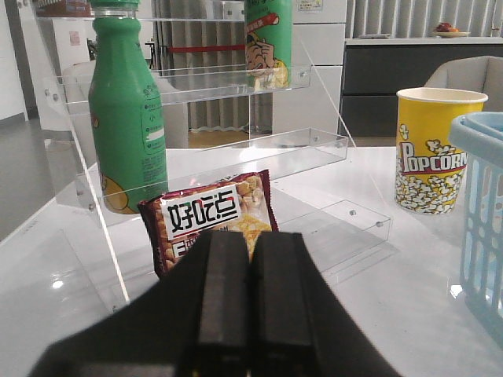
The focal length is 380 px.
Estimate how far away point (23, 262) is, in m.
0.485
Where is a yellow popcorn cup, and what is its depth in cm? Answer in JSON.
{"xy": [430, 164], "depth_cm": 55.9}
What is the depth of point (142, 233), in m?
0.552
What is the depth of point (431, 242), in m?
0.517
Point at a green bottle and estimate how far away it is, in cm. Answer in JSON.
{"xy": [124, 97], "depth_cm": 34.4}
